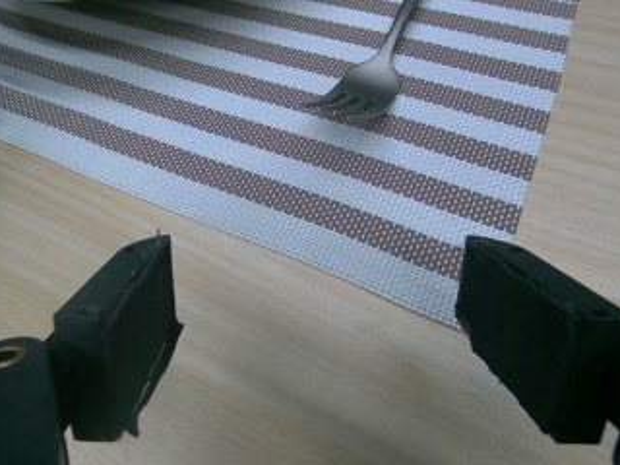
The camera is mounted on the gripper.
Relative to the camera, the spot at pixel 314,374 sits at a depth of 12 cm.
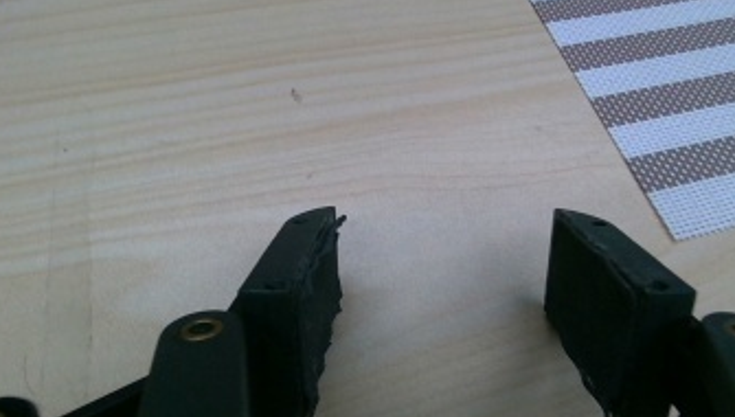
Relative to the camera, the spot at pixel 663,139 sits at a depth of 13 cm.
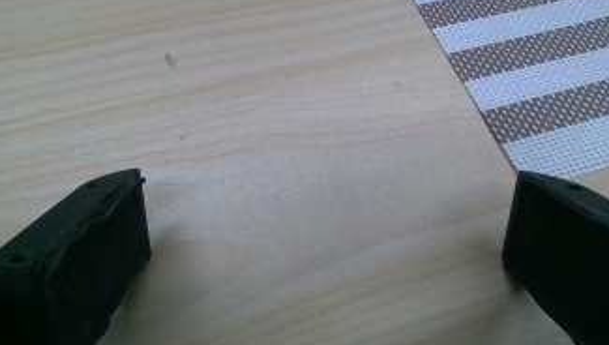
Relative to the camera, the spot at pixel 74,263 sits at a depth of 6 cm.
